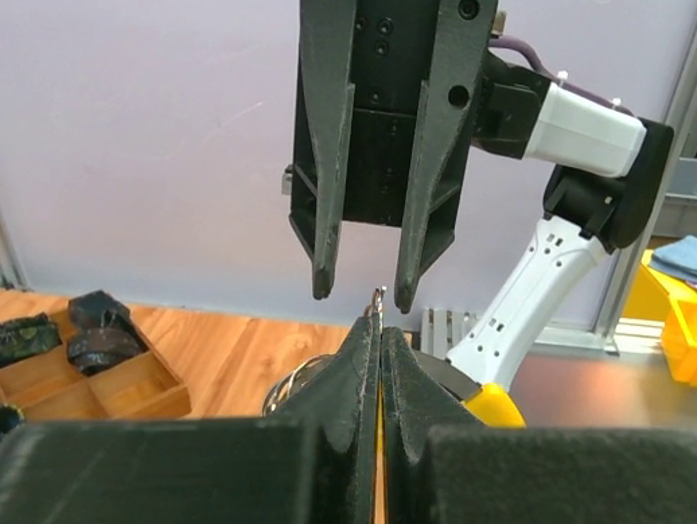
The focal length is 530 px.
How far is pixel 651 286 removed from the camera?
1169 mm

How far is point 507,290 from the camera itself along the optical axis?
53.8cm

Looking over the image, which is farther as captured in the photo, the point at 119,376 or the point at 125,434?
the point at 119,376

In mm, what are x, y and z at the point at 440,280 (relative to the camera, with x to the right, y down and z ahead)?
(153, 31, 861)

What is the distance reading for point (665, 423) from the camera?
0.677 m

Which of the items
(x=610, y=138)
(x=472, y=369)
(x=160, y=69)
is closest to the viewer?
(x=610, y=138)

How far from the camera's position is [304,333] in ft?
2.719

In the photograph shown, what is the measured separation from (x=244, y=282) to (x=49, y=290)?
1.201ft

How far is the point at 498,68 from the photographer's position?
0.315 metres

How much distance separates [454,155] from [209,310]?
791 millimetres

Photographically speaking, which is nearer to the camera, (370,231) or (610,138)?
(610,138)

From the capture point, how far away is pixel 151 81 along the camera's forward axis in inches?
29.52

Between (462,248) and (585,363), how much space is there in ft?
0.848

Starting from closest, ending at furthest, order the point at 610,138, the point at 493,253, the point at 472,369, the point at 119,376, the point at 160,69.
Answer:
1. the point at 610,138
2. the point at 472,369
3. the point at 119,376
4. the point at 160,69
5. the point at 493,253

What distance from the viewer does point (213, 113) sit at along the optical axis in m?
0.761

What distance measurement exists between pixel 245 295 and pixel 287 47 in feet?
1.353

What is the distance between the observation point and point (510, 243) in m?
0.807

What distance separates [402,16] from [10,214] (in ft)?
2.971

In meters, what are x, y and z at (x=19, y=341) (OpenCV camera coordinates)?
(-0.422, 0.102, 0.695)

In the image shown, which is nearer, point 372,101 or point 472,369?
point 372,101

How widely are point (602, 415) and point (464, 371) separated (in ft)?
0.953

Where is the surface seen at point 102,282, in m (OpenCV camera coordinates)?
(-0.429, 0.036, 0.944)

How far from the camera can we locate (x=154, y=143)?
0.797 m
